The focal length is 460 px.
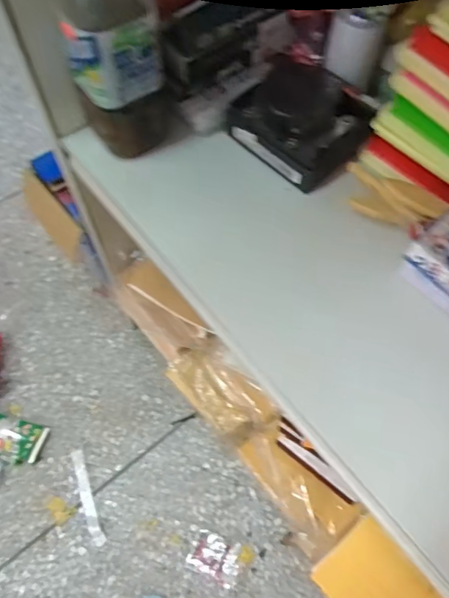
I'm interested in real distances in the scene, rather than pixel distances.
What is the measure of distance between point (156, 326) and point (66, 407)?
351 mm

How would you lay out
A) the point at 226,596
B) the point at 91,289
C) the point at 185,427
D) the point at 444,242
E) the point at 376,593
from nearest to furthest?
the point at 444,242 < the point at 376,593 < the point at 226,596 < the point at 185,427 < the point at 91,289

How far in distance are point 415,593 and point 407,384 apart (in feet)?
0.706

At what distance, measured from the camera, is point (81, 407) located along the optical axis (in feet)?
3.317

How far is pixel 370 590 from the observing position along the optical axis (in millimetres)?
501

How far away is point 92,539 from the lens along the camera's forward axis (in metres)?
0.907

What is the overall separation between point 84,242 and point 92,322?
1.057ft

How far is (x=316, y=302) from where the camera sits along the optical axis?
0.536 metres

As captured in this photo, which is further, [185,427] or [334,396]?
[185,427]

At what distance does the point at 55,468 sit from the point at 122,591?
10.55 inches

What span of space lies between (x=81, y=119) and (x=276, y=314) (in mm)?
311

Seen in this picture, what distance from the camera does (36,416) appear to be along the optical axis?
3.282ft

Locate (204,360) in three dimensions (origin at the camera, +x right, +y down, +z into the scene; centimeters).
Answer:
(-3.5, 10.7, 79.9)

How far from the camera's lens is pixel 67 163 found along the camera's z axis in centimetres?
58.6

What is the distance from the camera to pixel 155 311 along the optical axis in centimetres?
77.0

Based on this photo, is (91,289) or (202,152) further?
(91,289)

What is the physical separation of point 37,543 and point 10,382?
13.39 inches

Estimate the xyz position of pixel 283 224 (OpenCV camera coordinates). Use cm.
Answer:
(6.7, -8.5, 52.8)

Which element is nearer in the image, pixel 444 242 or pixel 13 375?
pixel 444 242

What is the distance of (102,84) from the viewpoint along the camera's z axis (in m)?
0.448

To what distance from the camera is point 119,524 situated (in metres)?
0.920

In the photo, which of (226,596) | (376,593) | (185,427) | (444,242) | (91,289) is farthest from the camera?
(91,289)

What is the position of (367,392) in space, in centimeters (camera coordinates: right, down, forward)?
(16.3, 10.7, 53.2)
